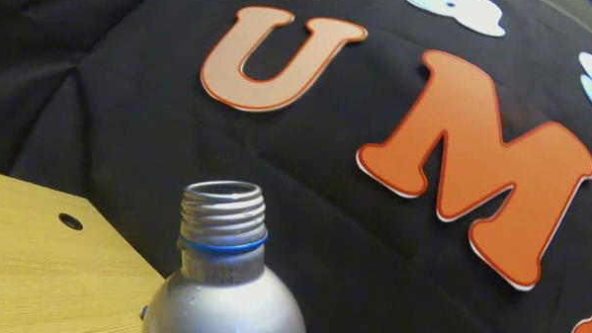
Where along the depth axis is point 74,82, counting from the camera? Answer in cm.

79 centimetres or so.

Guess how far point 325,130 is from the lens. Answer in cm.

Point 325,130 sits about 55 centimetres away.

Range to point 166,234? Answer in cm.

I'd say 60 centimetres.

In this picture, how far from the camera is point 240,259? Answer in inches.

The camera is 4 inches from point 240,259.

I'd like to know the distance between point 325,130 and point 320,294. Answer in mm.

Best guess: 303 millimetres.

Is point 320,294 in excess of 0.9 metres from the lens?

No

